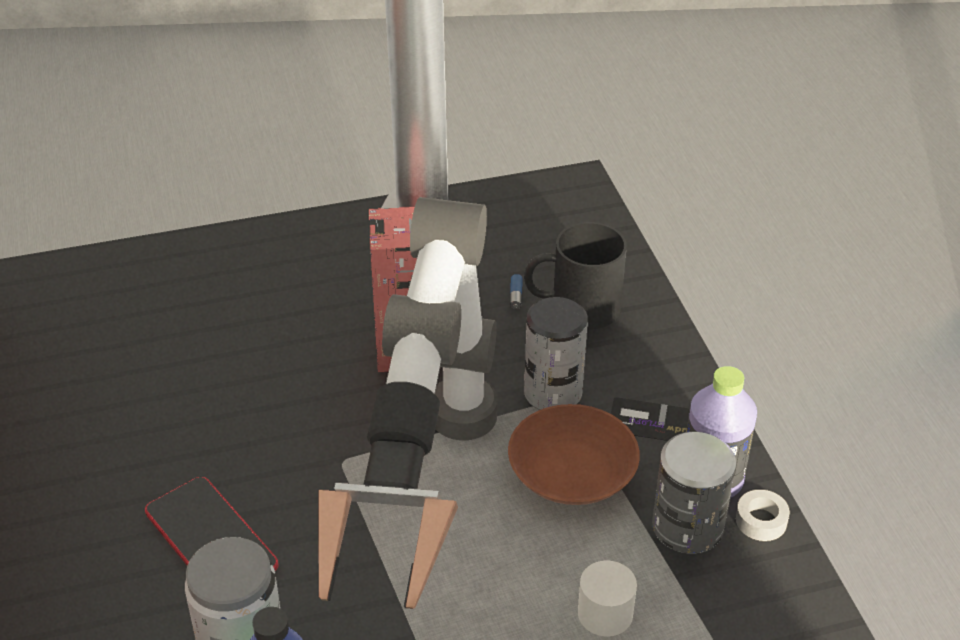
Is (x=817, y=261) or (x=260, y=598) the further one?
(x=817, y=261)

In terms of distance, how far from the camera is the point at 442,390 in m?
1.60

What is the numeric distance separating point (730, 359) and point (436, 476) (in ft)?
4.66

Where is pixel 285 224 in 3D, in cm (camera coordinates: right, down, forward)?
(-25.2, -12.4, 186.9)

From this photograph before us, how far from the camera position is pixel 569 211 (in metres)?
1.89

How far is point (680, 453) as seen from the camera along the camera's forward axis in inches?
56.32

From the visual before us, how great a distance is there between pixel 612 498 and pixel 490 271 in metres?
0.39

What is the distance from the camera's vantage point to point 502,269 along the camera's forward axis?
1.80m

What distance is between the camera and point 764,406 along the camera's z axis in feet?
9.07

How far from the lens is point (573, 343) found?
1551 mm

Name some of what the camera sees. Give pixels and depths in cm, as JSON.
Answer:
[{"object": "battery", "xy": [516, 292], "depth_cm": 175.2}, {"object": "jar", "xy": [229, 588], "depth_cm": 129.6}]

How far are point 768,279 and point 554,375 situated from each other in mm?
1561

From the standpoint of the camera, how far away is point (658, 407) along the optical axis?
1629mm

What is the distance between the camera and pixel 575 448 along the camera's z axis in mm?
1577

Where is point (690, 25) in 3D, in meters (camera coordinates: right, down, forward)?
(0.552, -0.773, 3.790)

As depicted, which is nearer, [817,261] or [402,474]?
[402,474]

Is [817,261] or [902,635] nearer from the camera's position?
[902,635]

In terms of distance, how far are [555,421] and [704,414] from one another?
7.46 inches
